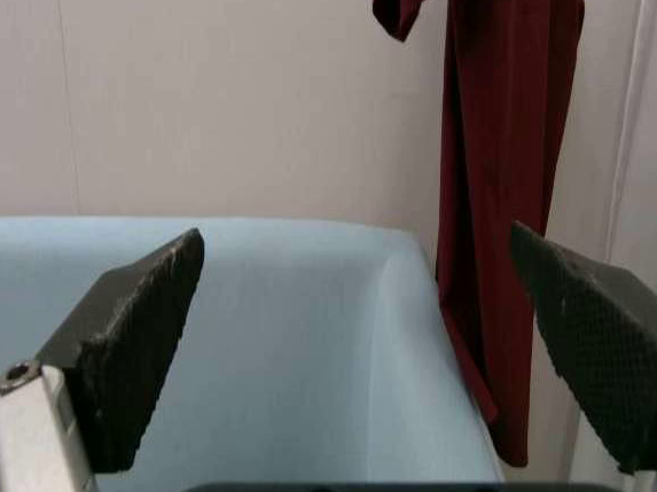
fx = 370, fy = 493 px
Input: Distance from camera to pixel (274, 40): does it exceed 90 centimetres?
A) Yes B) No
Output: B) No
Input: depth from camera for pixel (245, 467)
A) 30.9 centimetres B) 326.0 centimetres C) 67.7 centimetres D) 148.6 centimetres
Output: C) 67.7 centimetres
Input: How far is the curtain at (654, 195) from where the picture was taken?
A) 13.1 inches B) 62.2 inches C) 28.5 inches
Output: C) 28.5 inches
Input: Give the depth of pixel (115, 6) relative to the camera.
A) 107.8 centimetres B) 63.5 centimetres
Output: B) 63.5 centimetres
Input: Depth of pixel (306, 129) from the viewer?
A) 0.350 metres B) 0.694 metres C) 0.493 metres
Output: B) 0.694 metres
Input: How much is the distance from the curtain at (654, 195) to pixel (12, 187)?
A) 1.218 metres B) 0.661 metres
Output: A) 1.218 metres
